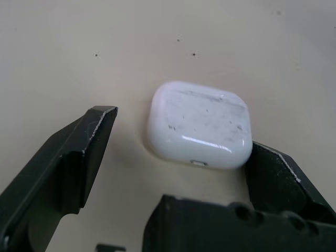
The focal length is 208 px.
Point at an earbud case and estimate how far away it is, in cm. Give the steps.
Location: (199, 123)
Edge pixels: (148, 116), (251, 134)
Apparent size = sqrt((251 - 148)**2 + (134 - 116)**2) = 105 px
Actual size ~ 4.6 cm
Distance from the camera = focal length * actual size / apparent size = 208 * 4.6 / 105 = 9.1 cm
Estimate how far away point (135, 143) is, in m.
0.097
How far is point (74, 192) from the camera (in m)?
0.065
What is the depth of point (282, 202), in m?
0.073
